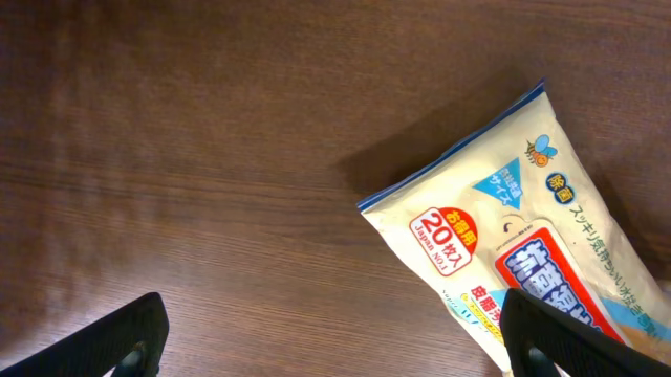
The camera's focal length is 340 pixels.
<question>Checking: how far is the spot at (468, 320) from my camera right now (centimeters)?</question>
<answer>approx. 20.8 cm</answer>
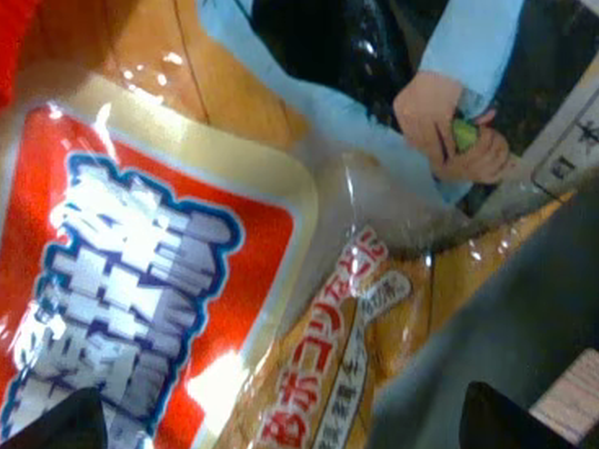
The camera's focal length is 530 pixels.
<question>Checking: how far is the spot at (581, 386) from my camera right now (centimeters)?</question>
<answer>approx. 11.4 cm</answer>
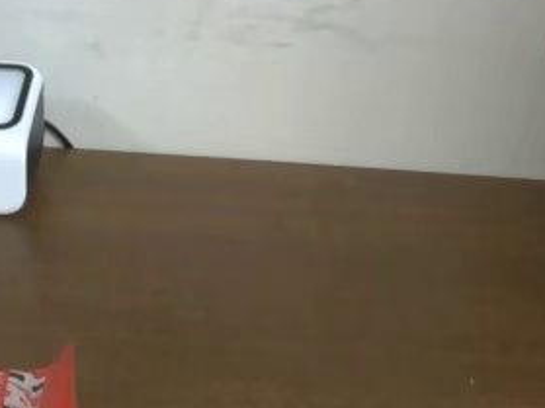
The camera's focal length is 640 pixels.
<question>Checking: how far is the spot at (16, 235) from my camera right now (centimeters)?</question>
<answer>approx. 45.4 cm</answer>
